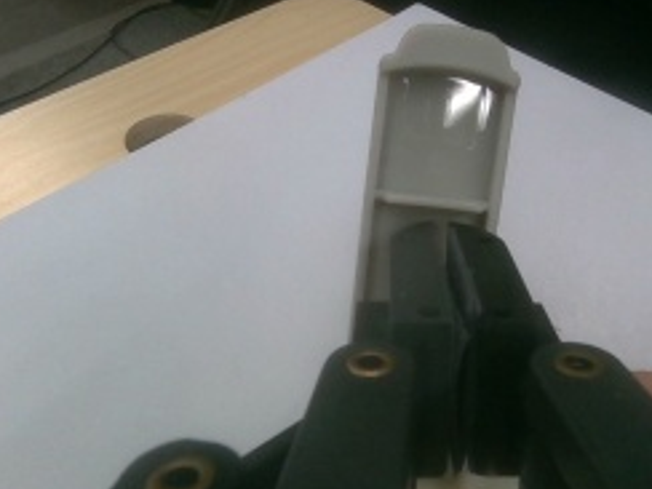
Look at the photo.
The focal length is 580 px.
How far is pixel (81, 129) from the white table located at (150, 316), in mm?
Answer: Around 178 millimeters, point to point.
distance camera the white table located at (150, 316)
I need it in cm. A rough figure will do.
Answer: Roughly 27 centimeters.
